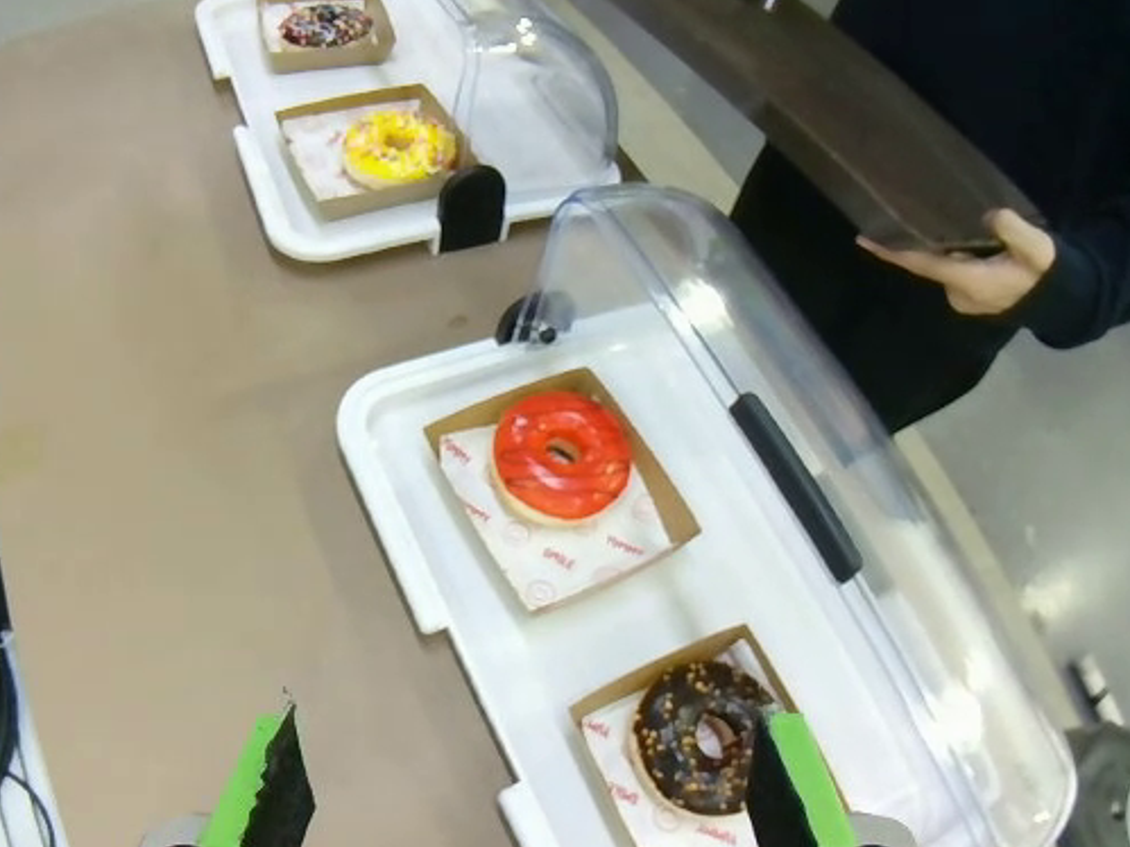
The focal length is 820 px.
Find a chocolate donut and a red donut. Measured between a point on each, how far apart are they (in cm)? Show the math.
Chocolate donut: pixel (707, 700), depth ≈ 45.3 cm
Red donut: pixel (562, 451), depth ≈ 52.2 cm
Offset across the image ≈ 16.7 cm
Depth offset = 52.2 - 45.3 = 6.9 cm
Straight-line distance = √(offset across the image² + depth offset²) = √(16.7² + 6.9²) = 18.1 cm
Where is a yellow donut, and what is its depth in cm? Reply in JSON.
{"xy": [390, 146], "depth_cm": 64.1}
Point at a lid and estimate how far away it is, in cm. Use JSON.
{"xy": [641, 254], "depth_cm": 40.8}
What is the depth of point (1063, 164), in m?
0.51
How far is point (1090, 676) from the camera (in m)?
1.55
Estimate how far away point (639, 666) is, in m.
0.49
